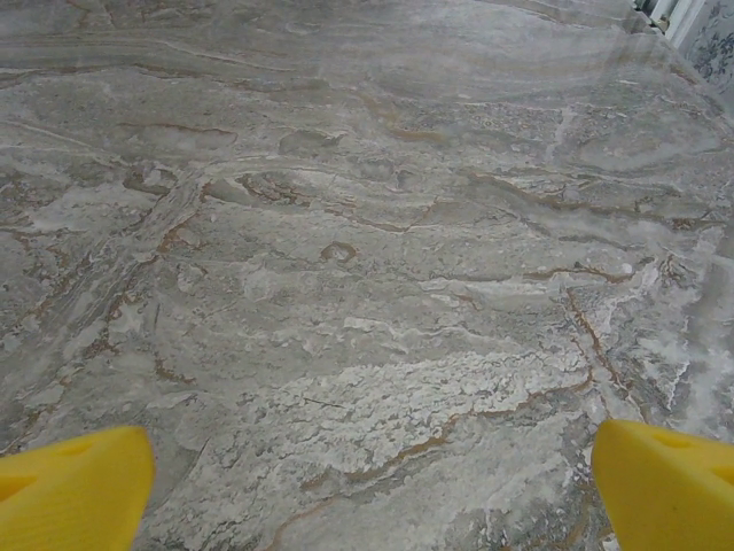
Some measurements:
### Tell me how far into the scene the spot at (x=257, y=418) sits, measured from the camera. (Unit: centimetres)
approx. 15.1 cm

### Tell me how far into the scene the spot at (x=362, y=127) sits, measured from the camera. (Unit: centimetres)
approx. 24.8 cm

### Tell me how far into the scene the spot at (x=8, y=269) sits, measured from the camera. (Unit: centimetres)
approx. 18.6 cm

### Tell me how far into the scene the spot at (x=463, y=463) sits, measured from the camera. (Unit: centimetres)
approx. 14.3 cm

